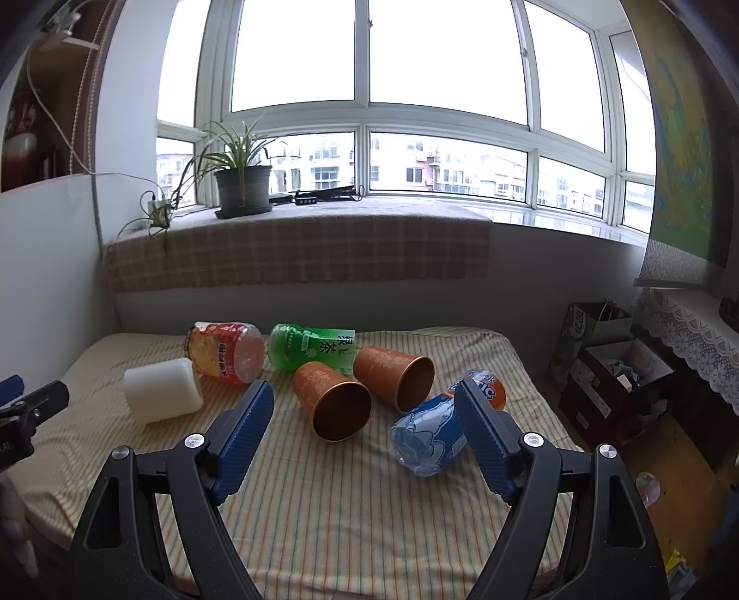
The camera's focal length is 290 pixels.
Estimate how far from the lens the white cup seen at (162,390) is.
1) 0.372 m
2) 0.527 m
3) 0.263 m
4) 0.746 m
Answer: 3
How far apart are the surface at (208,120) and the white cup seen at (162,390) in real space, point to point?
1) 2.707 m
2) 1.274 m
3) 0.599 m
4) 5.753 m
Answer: 2
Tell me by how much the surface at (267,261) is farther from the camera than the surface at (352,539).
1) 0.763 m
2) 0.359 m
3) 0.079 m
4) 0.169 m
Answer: 2
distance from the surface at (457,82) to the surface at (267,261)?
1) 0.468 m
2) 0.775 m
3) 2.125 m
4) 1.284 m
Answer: 4
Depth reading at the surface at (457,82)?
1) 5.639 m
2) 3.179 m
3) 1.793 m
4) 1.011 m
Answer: 4
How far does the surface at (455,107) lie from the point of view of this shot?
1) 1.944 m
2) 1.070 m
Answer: 2
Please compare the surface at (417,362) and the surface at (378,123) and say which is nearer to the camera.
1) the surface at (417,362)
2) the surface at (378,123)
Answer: 1
